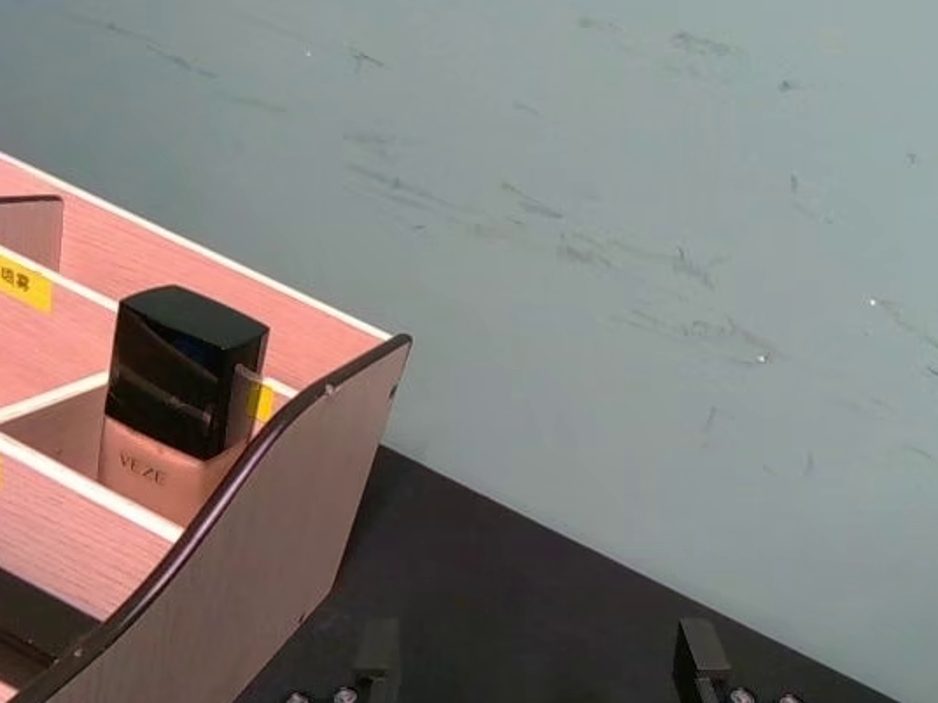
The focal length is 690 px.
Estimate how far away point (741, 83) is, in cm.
34.7
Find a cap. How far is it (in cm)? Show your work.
Position in the image: (186, 357)
Opposite edges: (171, 447), (198, 293)
Apparent size = √((198 − 171)² + (447 − 293)²) = 156 px
Physical size ≈ 4.8 cm
Distance = focal length × physical size ÷ apparent size = 690 × 4.8 ÷ 156 = 21.2 cm
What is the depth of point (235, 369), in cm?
20.7
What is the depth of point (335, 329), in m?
0.273
